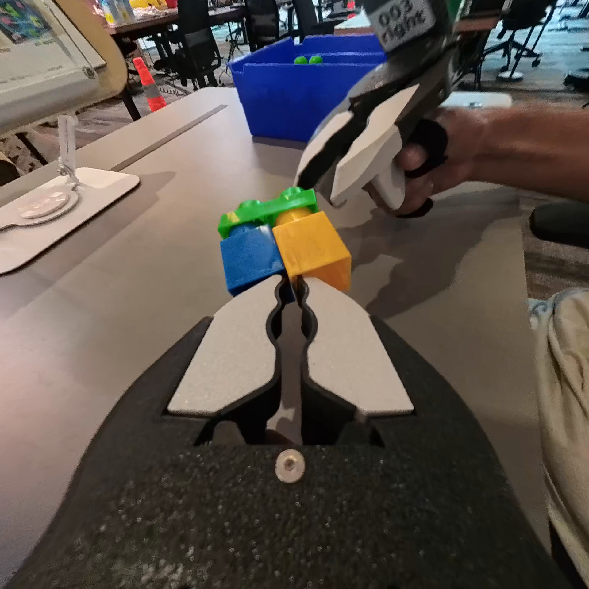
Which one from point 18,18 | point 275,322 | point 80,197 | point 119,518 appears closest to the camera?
point 119,518

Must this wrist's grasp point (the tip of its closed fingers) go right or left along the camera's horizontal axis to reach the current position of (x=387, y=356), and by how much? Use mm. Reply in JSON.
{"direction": "right", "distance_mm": 30}

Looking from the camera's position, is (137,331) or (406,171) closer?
(406,171)

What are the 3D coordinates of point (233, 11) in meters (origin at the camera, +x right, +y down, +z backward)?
(-0.647, -3.012, -2.627)

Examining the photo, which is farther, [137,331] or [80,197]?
[80,197]

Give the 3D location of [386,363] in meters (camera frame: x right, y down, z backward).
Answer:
(0.028, 0.021, -0.076)

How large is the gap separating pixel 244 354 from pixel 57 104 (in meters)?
0.371

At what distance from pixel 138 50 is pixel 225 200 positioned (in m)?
4.996

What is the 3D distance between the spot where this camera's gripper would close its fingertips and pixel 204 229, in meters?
0.203

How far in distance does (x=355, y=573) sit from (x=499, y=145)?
31.9cm

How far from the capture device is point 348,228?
0.278m

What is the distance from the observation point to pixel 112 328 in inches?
8.73

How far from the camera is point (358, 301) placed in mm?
217

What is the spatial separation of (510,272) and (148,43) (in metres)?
6.206

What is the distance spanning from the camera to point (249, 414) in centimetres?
6.8

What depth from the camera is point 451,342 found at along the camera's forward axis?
18.6 cm

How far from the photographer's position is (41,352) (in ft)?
0.697

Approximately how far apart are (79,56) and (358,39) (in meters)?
0.437

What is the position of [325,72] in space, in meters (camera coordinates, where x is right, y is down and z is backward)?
(0.042, -0.295, -0.329)

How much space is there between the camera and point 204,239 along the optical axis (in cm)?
28.9

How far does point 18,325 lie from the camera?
0.233m

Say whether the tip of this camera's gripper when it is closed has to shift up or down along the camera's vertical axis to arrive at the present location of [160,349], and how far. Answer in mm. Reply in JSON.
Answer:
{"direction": "down", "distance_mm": 55}

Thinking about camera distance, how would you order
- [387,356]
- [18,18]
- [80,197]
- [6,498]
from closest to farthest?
[387,356] → [6,498] → [18,18] → [80,197]

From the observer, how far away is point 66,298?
0.250 meters

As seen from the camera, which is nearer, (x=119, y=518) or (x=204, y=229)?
(x=119, y=518)

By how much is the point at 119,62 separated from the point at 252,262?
39.1 cm

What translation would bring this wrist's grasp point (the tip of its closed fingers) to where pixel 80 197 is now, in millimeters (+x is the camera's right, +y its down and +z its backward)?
(-320, -137, -227)
